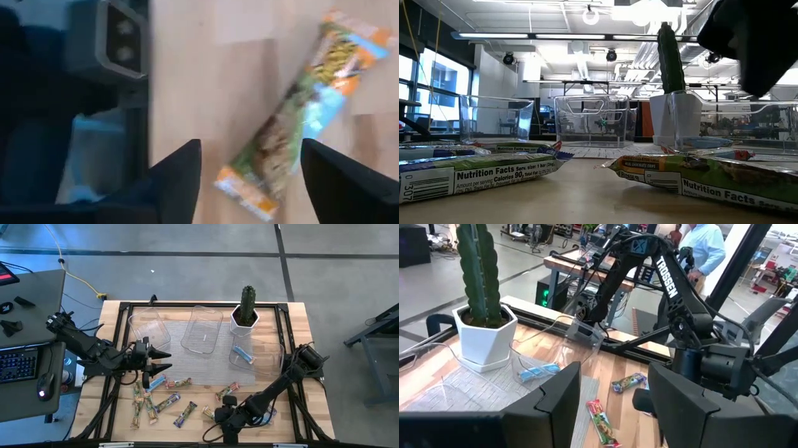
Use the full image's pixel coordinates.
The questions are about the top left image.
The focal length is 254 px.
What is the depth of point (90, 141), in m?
0.198
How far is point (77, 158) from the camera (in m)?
0.199
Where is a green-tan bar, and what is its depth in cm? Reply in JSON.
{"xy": [286, 147], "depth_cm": 15.4}
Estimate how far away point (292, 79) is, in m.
0.172
